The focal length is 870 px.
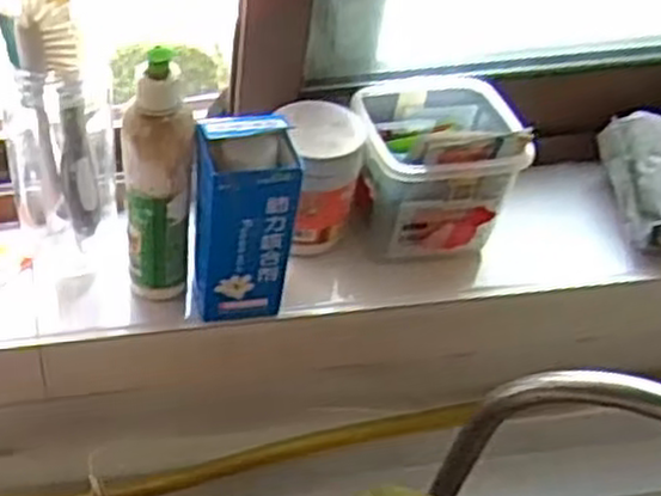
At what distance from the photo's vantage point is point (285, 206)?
0.538m

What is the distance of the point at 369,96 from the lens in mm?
671

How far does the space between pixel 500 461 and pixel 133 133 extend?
408 mm

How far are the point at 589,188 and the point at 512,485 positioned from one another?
0.241 metres

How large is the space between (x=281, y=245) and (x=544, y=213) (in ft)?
0.933

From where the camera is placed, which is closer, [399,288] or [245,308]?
[245,308]

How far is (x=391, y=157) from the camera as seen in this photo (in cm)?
61.2

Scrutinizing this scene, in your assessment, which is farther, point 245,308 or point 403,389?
point 403,389

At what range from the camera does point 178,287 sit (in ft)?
1.990

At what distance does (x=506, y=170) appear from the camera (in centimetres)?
62.6

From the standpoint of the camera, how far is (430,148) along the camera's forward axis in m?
0.612

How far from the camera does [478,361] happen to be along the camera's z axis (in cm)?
68.8

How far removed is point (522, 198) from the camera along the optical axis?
79.1cm

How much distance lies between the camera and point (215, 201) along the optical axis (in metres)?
0.527

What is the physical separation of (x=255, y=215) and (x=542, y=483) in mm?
348

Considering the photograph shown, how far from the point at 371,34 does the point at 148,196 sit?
0.760ft

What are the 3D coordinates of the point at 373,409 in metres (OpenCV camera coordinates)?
(0.030, 0.128, 0.710)

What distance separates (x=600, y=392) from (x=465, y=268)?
0.792 ft

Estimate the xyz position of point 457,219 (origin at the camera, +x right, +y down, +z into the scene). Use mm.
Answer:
(80, -18, 644)

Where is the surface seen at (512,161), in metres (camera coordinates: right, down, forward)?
(0.110, -0.054, 0.623)
